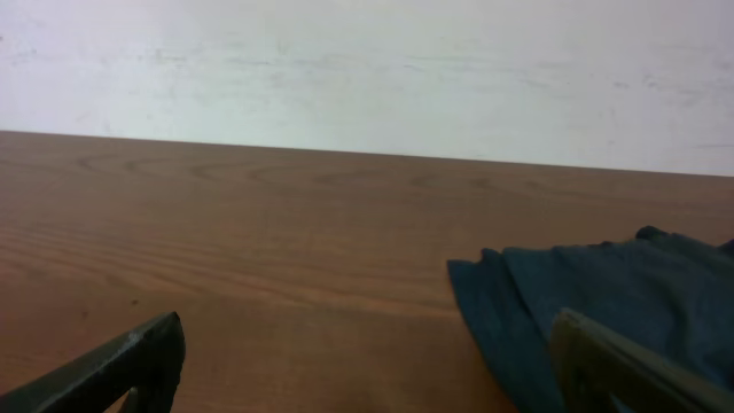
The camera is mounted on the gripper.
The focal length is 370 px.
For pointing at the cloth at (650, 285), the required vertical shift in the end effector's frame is down.
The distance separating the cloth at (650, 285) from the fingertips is 350 millimetres.
